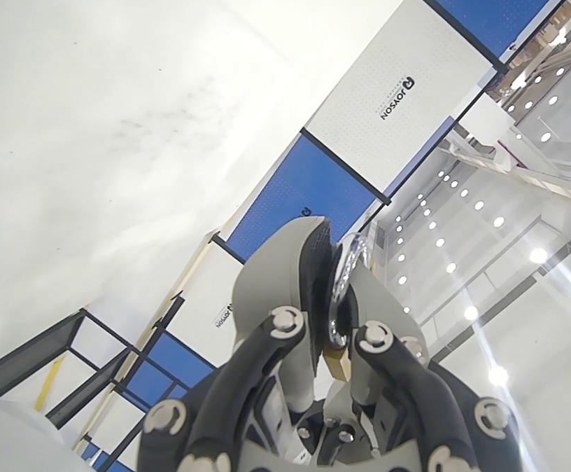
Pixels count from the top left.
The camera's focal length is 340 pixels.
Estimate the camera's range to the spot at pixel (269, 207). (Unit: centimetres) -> 376.8 cm
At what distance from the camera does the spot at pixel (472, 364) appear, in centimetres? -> 778.0 cm
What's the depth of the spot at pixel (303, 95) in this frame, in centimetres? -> 47.2 cm
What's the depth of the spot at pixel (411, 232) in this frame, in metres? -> 11.018 m
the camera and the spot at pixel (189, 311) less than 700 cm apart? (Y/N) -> Y
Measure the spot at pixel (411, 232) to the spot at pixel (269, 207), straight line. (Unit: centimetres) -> 852.0 cm
